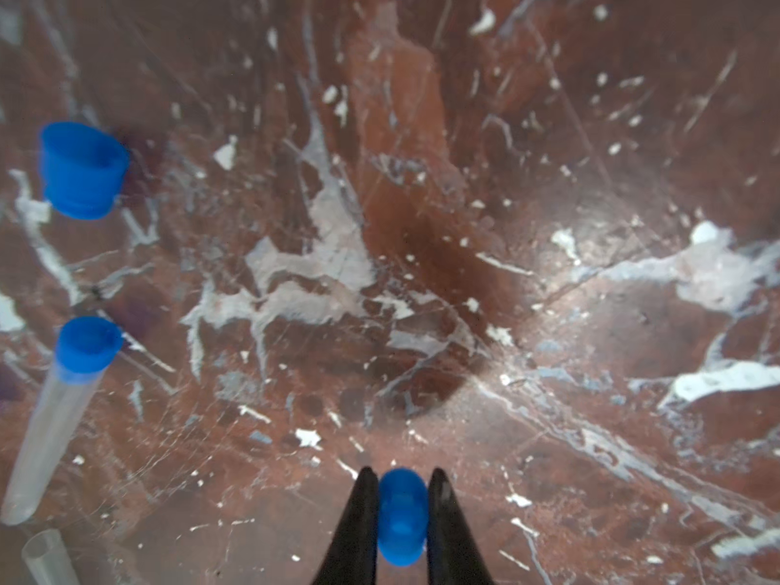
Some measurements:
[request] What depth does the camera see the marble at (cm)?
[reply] 8.4 centimetres
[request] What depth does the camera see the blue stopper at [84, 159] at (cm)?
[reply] 8.1 centimetres
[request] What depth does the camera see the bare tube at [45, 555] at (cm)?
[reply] 19.7 centimetres
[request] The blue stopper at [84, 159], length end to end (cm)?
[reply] 2.3 centimetres
